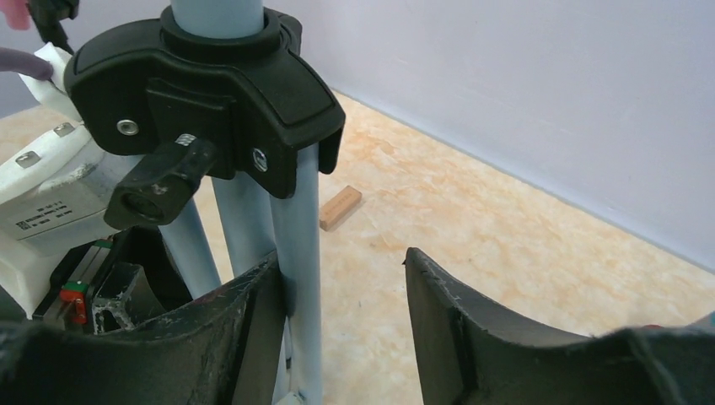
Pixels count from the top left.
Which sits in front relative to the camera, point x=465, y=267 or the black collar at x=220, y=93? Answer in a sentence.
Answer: That's the black collar at x=220, y=93.
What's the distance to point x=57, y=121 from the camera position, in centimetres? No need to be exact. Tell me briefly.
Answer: Around 53 centimetres.
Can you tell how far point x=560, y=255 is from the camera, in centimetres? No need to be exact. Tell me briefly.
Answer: Close to 49 centimetres.
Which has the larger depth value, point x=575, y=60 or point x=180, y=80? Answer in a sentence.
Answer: Point x=575, y=60 is the more distant one.
